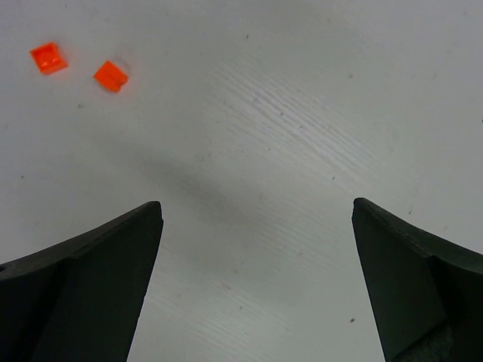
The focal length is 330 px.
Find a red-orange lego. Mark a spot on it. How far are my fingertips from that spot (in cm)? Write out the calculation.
Where the fingertips would meet: at (257, 206), depth: about 14.9 cm
Red-orange lego: at (48, 61), depth: about 22.1 cm
Ahead = object depth - fingertip depth = 22.1 - 14.9 = 7.2 cm
Right of the fingertips: about -14.4 cm
Down from the fingertips: about -8.9 cm
Straight-line distance = sqrt(ahead^2 + right^2 + down^2) = sqrt(7.2^2 + (-14.4)^2 + (-8.9)^2) = 18.4 cm
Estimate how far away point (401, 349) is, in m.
0.096
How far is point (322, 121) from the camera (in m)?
0.261
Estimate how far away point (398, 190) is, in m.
0.275
